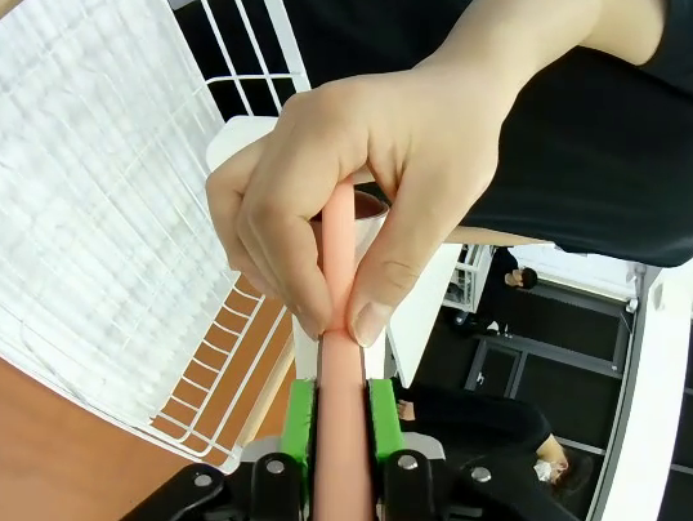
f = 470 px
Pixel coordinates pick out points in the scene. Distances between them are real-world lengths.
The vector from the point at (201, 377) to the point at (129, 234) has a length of 23.1 cm.
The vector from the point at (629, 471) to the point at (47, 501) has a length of 488.3 cm.
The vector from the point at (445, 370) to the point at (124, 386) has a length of 501.0 cm.
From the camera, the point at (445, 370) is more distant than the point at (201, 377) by 457.0 cm.
